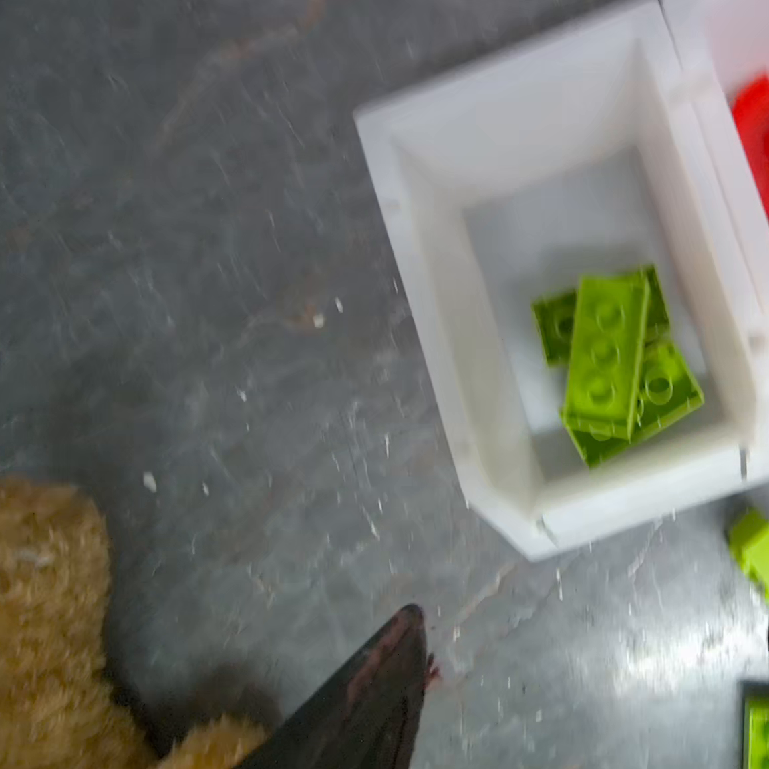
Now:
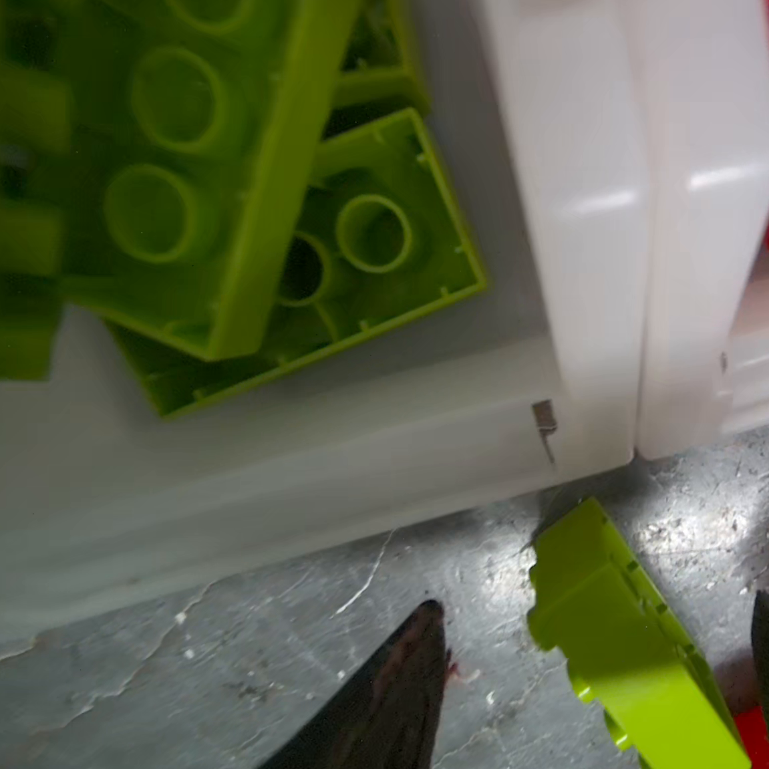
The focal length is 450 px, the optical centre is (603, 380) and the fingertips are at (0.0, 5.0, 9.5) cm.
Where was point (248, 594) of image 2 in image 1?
[588, 562]
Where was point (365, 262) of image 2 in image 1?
[656, 400]
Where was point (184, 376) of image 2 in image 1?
[596, 451]
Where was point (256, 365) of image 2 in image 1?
[616, 446]
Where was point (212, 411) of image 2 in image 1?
[601, 465]
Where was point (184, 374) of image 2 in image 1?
[596, 450]
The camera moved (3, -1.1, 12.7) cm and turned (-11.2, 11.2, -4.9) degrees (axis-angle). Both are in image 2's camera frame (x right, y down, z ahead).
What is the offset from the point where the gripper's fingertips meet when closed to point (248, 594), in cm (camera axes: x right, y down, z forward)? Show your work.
Same point in image 1: (588, 562)
Lens distortion: small
Without the rotation = (588, 562) rotated by (11.2, -11.2, 4.9) degrees = (490, 464)
Disparity in x = 490 - 248 = 242 px
Pixels from centre = 490 - 603 = -113 px
Depth = (focal length * move right - pixels from centre * move ahead) / disparity = (450 * 3 - (-113) * 12.7) / 242 = (1350 - (-1435.1)) / 242 = 2785.1 / 242 = 11.5 cm
Right of the camera ~ -9.1 cm
Down from the camera ~ 5.2 cm
From the fingertips = (right, down, depth) - fingertips = (-9.1, 5.2, 11.5) - (0.0, 5.0, 9.5) = (-9.1, 0.2, 2.0) cm
Between the fingers? no
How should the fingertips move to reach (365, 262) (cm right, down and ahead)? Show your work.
Same point in image 1: (656, 400)
Lens distortion: small
Without the rotation = (656, 400) rotated by (11.2, -11.2, 4.9) degrees = (570, 312)
Disparity in x = 570 - 365 = 205 px
Pixels from centre = 570 - 603 = -33 px
Depth = (focal length * move right - pixels from centre * move ahead) / disparity = (450 * 3 - (-33) * 12.7) / 205 = (1350 - (-419.1)) / 205 = 1769.1 / 205 = 8.6 cm
Right of the camera ~ -4.6 cm
Down from the camera ~ -2.1 cm
From the fingertips = (right, down, depth) - fingertips = (-4.6, -2.1, 8.6) - (0.0, 5.0, 9.5) = (-4.6, -7.1, -0.9) cm
Between the fingers? no
